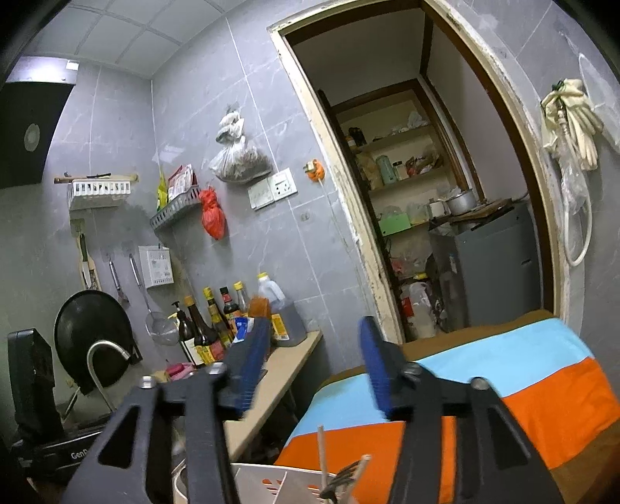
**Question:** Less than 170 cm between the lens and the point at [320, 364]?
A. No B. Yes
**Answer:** B

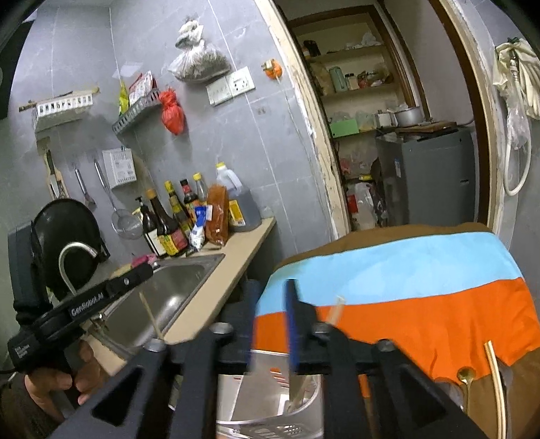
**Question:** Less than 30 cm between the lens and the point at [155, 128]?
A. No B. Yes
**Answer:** A

